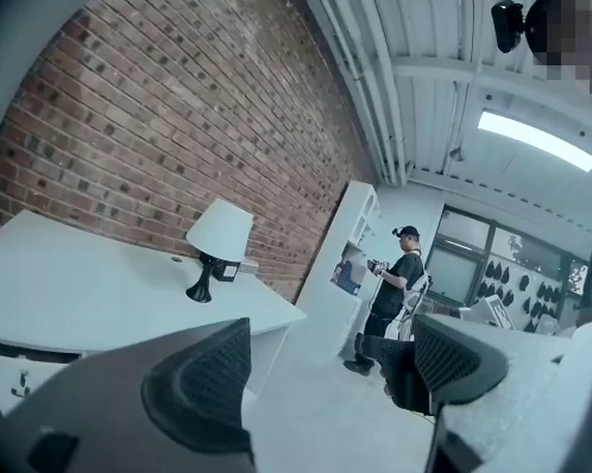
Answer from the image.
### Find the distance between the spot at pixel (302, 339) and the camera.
1.75 metres

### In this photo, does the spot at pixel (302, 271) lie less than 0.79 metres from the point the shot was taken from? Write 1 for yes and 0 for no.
0

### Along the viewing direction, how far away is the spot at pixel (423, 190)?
2.34 metres

